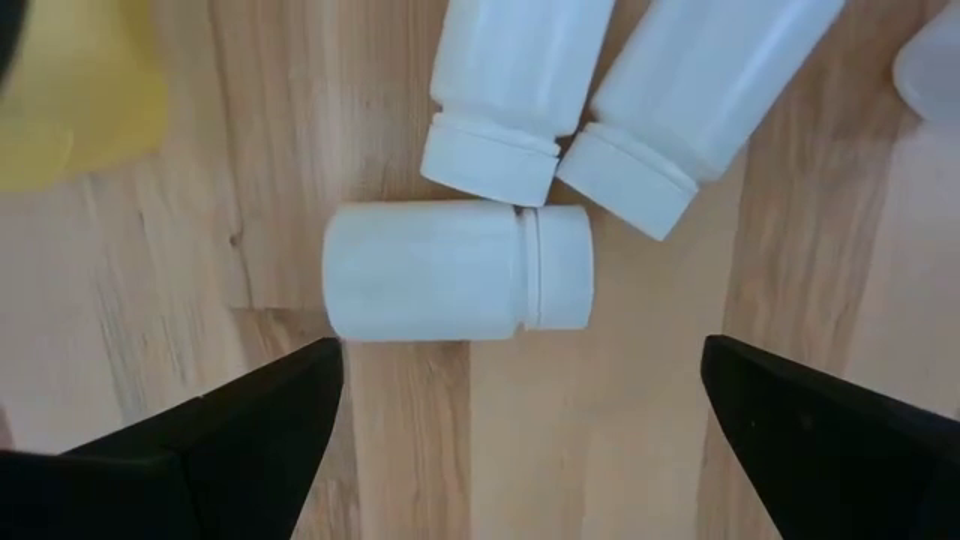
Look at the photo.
From the viewpoint of someone looking out from the camera, is the cap at (x=632, y=180) on their left or right? Right.
If the cap at (x=632, y=180) were shoved to the right across the picture, would it head toward the edge or the middle? The edge.
